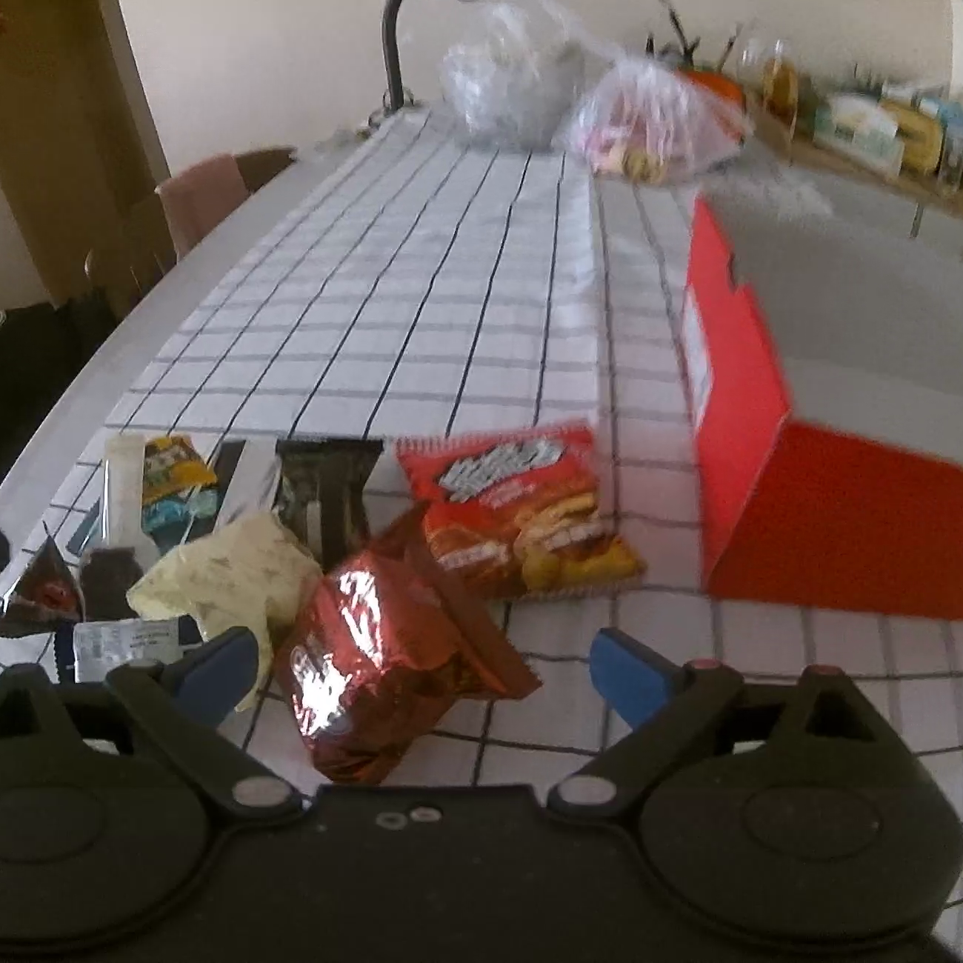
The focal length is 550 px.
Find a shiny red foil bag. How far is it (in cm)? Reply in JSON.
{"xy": [380, 658], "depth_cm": 16.3}
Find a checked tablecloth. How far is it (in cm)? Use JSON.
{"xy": [438, 295], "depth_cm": 40.0}
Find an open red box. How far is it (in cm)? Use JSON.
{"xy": [845, 414], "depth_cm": 27.3}
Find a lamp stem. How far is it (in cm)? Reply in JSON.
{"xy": [394, 52], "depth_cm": 71.8}
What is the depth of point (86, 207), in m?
1.78
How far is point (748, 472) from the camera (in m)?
0.17
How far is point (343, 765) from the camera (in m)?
0.17
